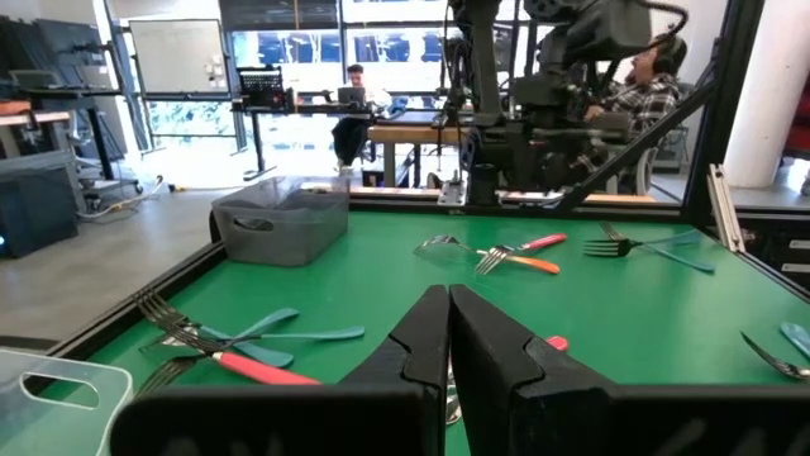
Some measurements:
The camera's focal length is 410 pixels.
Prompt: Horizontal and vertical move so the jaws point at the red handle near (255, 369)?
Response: left: 13.8 centimeters, down: 16.7 centimeters

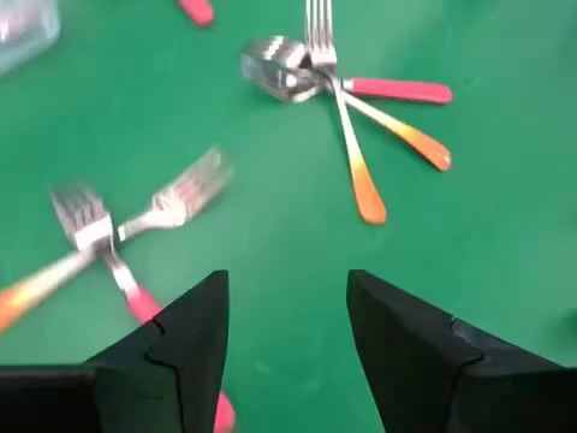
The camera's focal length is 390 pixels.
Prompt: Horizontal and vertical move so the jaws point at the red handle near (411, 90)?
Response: right: 13.0 centimeters, up: 4.6 centimeters

